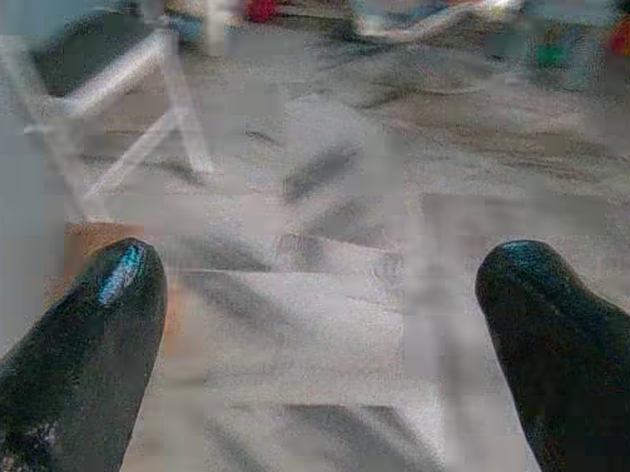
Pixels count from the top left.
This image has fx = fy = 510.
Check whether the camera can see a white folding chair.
Yes
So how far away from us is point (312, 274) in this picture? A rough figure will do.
Around 44 inches
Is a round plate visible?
No
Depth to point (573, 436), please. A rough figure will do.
Around 3 inches
